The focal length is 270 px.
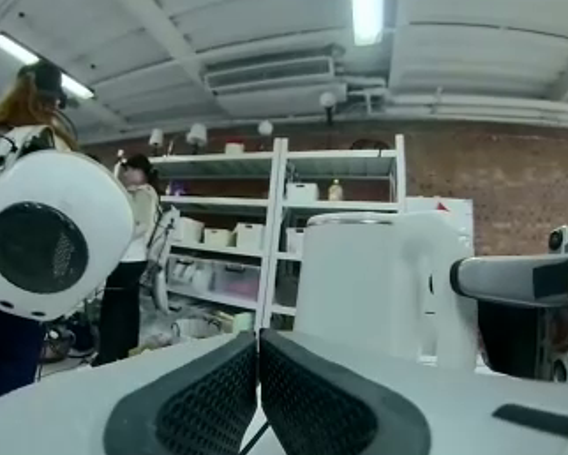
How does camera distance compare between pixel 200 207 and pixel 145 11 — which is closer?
pixel 145 11

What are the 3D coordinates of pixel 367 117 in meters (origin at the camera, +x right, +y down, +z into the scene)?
(0.894, -1.129, 2.611)

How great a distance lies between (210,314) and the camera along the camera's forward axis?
201.1 centimetres

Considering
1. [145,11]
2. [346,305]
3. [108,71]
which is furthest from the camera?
[108,71]

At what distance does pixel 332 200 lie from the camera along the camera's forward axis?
212.5 cm

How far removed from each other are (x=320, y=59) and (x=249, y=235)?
1.62 meters

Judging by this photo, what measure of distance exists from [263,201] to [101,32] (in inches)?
92.17

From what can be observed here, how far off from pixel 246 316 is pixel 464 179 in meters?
2.40

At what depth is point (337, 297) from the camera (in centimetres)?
24.3

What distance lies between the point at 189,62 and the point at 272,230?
1.82 metres

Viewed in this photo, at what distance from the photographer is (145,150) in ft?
11.29

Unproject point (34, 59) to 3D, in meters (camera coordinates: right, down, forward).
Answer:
(-2.327, -1.569, 1.563)

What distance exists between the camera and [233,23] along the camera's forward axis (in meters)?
1.88

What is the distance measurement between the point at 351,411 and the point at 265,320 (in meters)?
2.00

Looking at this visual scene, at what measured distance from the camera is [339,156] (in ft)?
6.90

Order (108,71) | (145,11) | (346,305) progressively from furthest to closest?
(108,71) → (145,11) → (346,305)

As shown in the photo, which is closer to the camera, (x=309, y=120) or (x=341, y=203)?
(x=341, y=203)

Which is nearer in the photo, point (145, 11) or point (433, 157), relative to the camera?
point (145, 11)

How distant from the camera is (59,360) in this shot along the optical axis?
1.45 m

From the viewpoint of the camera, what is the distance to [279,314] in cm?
217.1

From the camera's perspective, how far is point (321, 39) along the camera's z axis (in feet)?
6.64

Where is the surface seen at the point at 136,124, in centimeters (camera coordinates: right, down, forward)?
(-233.1, -163.6, 364.1)

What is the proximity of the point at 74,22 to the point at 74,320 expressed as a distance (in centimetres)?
277.7
